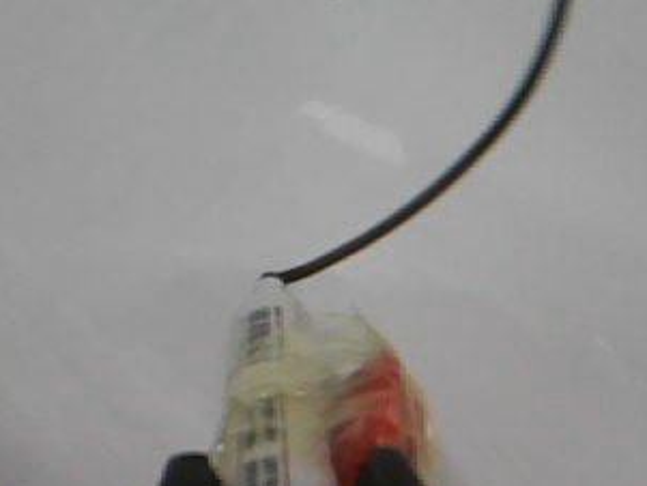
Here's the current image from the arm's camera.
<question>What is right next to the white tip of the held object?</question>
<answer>One end of a dark line is right next to the white tip.</answer>
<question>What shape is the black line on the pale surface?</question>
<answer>The black line is a smooth curve, like an arc.</answer>
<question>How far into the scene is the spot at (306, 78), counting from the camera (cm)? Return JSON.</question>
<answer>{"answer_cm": 20.1}</answer>
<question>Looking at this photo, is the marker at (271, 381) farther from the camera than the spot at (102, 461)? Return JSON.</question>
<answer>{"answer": false}</answer>
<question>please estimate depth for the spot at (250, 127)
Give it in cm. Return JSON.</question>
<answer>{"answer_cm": 20.8}</answer>
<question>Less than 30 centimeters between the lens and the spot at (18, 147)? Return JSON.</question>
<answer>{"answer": true}</answer>
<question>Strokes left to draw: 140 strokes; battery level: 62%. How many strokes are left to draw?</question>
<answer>There are 140 strokes left to draw.</answer>
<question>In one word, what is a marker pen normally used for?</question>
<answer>Writing</answer>
